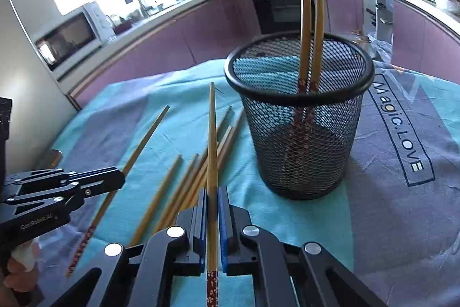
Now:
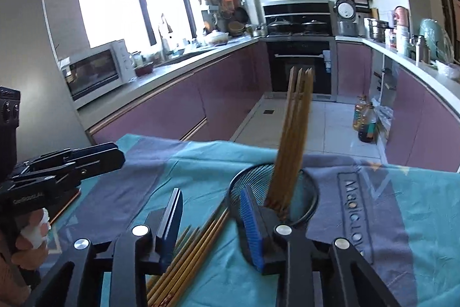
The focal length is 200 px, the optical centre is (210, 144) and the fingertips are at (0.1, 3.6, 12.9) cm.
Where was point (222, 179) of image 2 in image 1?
[219, 95]
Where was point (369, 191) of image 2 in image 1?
[402, 93]
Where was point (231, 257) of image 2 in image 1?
[249, 189]
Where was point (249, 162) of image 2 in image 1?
[251, 73]
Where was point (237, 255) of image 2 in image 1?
[257, 186]
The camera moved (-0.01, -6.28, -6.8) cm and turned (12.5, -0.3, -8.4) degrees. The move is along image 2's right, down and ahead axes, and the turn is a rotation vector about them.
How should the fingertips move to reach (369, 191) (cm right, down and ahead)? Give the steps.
In image 1: (402, 93)
Lens distortion: too large to triangulate
Estimated depth ≈ 22.6 cm
Right of the camera ≈ 24.1 cm
Down from the camera ≈ 7.1 cm
Offset = (right, down, depth) - fingertips = (24.1, 7.1, 22.6) - (0.1, 3.6, 12.9) = (24.0, 3.5, 9.7) cm
Would the fingertips close on that exact spot? no
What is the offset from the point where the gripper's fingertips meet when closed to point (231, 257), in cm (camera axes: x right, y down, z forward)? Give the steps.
In image 1: (249, 189)
Lens distortion: too large to triangulate
Estimated depth ≈ 21.2 cm
Right of the camera ≈ 2.5 cm
Down from the camera ≈ 13.5 cm
Offset = (right, down, depth) - fingertips = (2.5, 13.5, 21.2) - (0.1, 3.6, 12.9) = (2.4, 9.9, 8.3) cm
Would the fingertips close on that exact spot? no
